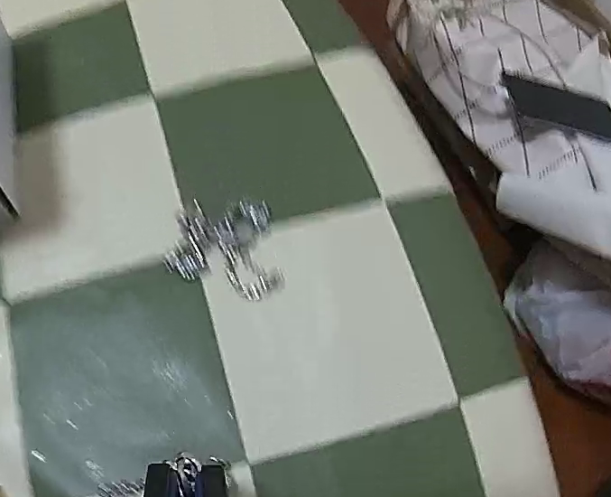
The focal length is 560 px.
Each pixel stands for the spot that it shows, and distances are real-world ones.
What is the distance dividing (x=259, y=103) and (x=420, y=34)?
455 mm

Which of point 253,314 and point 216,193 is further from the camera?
point 216,193

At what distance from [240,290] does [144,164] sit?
68mm

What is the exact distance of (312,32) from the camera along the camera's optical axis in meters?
0.258

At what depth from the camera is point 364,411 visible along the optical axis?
7.08 inches

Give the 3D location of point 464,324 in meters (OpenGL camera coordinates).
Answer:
(0.058, -0.026, -0.196)

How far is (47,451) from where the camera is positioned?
0.165m

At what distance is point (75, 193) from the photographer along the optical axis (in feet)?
0.693

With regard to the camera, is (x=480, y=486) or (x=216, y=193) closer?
(x=480, y=486)

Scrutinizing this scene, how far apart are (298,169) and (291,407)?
0.093 m

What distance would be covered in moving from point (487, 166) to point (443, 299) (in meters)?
0.463

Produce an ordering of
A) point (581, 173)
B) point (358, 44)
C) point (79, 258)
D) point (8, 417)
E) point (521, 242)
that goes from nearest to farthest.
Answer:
point (8, 417) < point (79, 258) < point (358, 44) < point (581, 173) < point (521, 242)

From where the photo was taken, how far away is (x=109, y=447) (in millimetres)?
168

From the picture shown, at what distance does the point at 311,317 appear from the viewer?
7.61 inches

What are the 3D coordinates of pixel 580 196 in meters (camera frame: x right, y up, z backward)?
(0.267, 0.058, -0.491)

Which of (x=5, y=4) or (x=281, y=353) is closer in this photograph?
(x=281, y=353)

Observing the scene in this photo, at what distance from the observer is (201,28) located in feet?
0.841

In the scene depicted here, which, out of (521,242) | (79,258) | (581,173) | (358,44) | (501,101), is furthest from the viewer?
(521,242)

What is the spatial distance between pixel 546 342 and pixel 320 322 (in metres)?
0.497

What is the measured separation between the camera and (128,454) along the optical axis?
0.550ft

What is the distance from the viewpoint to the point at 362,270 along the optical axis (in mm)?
203

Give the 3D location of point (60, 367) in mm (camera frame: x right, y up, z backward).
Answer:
(-86, -41, -179)

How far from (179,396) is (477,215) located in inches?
24.72
